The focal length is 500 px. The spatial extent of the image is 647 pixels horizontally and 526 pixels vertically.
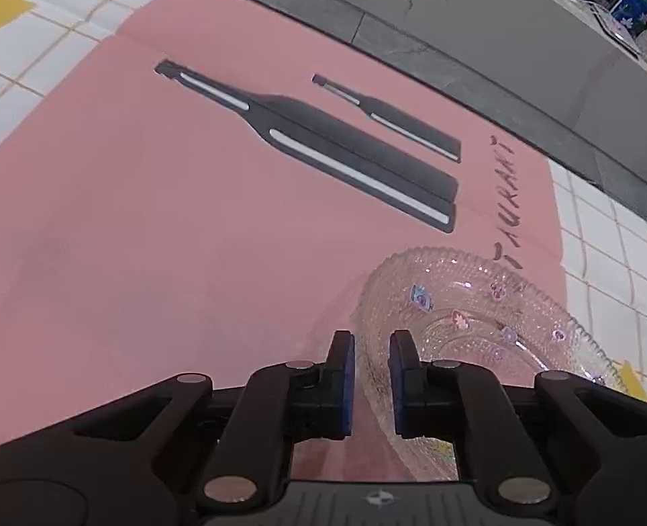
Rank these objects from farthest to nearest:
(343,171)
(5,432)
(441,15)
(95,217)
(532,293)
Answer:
(441,15)
(343,171)
(532,293)
(95,217)
(5,432)

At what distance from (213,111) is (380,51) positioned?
98.9cm

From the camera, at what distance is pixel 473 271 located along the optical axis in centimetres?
20.0

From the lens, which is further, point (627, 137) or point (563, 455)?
point (627, 137)

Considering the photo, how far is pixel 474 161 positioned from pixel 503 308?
0.128 metres

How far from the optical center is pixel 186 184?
205mm

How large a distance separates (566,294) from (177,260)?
0.211 meters

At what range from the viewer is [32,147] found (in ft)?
0.601

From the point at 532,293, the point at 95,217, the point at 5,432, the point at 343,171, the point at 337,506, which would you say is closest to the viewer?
the point at 337,506

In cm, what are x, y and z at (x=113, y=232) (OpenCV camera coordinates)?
(-8.1, -1.1, 18.1)

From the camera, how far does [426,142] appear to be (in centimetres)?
28.5

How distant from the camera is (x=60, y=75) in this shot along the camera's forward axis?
20.6 centimetres

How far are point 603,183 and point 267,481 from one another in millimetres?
1423

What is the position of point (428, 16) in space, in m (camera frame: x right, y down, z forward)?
(0.259, -0.629, 1.149)

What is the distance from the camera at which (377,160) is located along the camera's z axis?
0.259 meters

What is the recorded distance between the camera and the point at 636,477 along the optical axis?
0.055m

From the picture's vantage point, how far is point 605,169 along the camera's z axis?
127.4 centimetres

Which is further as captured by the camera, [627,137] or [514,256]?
[627,137]

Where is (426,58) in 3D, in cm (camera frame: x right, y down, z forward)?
(25.4, -51.4, 116.9)

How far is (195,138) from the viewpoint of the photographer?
21.9 centimetres

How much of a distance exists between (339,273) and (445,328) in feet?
0.168

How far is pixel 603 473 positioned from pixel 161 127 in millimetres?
214

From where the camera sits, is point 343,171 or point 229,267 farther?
point 343,171
